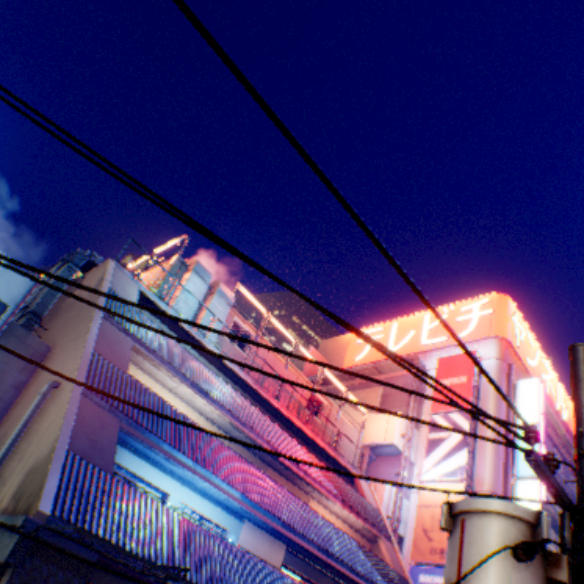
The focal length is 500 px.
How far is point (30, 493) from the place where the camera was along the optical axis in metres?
8.99

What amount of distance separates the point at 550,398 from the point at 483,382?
8.53 m

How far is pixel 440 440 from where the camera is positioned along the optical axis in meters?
28.7

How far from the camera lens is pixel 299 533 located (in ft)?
51.8

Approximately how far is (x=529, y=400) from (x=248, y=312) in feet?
166

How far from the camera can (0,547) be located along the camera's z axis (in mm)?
8199

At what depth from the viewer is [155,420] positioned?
13420mm

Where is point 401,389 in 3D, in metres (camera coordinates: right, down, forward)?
(0.93, 0.85, 4.20)

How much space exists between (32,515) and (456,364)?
2812 centimetres

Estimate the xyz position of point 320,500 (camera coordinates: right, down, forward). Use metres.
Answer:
(1.25, 9.33, 21.34)

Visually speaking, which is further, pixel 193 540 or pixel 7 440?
pixel 7 440

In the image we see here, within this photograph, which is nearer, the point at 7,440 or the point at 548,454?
the point at 548,454

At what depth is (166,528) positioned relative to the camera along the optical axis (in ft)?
35.4

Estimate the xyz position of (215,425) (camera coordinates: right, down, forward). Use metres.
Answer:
(-2.89, 5.09, 18.41)

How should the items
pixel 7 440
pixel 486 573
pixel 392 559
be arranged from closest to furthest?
pixel 486 573 < pixel 7 440 < pixel 392 559

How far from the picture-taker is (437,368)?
107 feet

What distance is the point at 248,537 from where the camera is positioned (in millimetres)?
15327

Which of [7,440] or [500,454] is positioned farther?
[500,454]

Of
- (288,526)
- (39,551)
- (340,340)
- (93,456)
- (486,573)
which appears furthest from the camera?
(340,340)

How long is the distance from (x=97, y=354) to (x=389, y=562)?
16082mm

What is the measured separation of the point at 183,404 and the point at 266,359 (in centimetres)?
712

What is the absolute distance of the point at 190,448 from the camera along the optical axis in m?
13.8

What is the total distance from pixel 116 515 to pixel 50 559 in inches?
63.1
